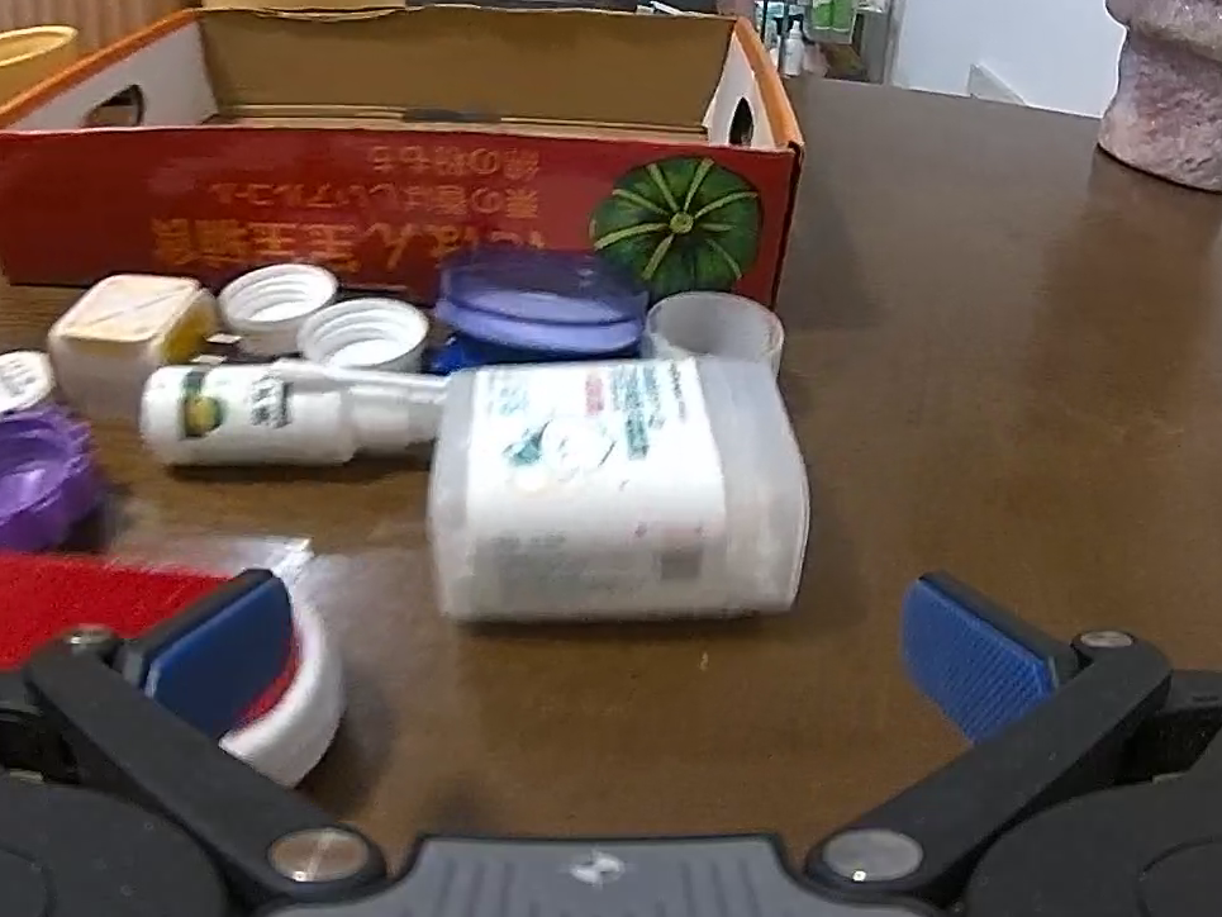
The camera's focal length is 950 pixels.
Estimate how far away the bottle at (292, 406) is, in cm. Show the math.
Physical size ≈ 2.8 cm
Opposite edges: (292, 364), (292, 464)
Apparent size = 464 - 364 = 100 px
Distance from the camera = focal length · physical size / apparent size = 950 · 2.8 / 100 = 26.6 cm
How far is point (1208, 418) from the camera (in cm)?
31.1
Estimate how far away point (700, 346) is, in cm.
30.8
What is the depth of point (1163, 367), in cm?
34.3
